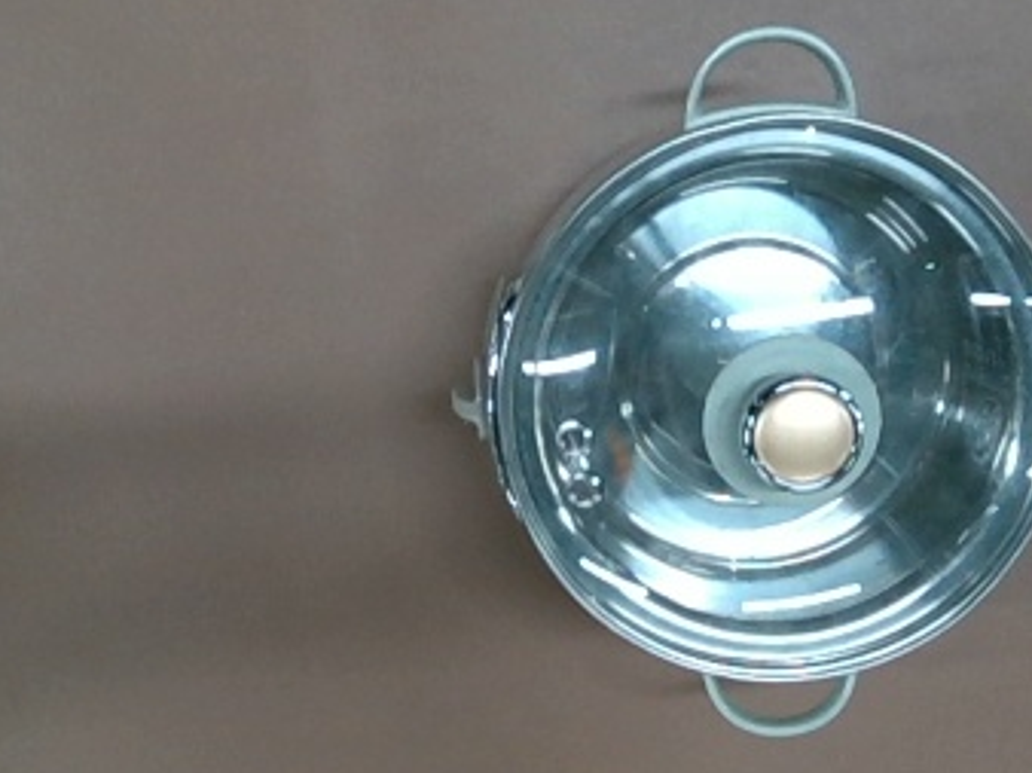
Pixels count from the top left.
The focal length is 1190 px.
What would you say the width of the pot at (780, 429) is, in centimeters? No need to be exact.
Approximately 25 centimeters.
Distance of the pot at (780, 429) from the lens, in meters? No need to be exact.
Approximately 0.45 meters.
